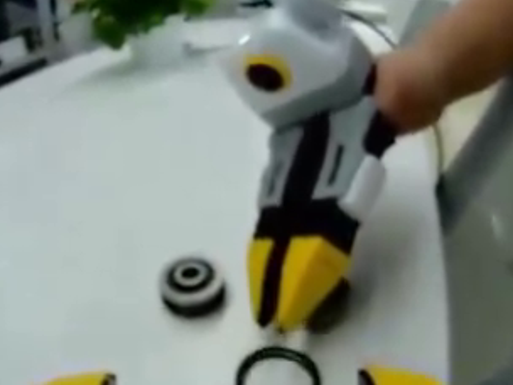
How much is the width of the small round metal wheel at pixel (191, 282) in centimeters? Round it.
That'd be about 4 centimeters.
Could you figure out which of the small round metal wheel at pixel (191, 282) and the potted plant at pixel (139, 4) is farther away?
The potted plant is the farther one.
